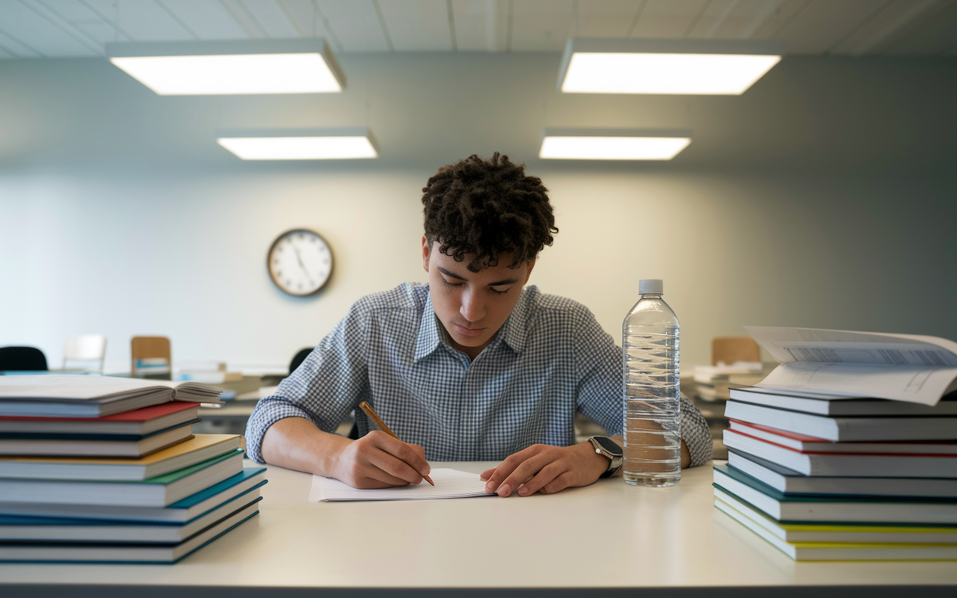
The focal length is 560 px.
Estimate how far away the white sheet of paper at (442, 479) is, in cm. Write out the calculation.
Endpoints: (310, 487), (485, 483)
Real span ~ 28.1 cm
Apparent span = sqrt((485 - 310)**2 + (487 - 483)**2) = 175 px
Depth = focal length * real span / apparent span = 560 * 28.1 / 175 = 89.9 cm
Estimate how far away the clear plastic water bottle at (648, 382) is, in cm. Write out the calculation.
Endpoints: (654, 279), (652, 486)
Real span ~ 38.3 cm
Apparent span = sqrt((654 - 652)**2 + (486 - 279)**2) = 207 px
Depth = focal length * real span / apparent span = 560 * 38.3 / 207 = 103.6 cm
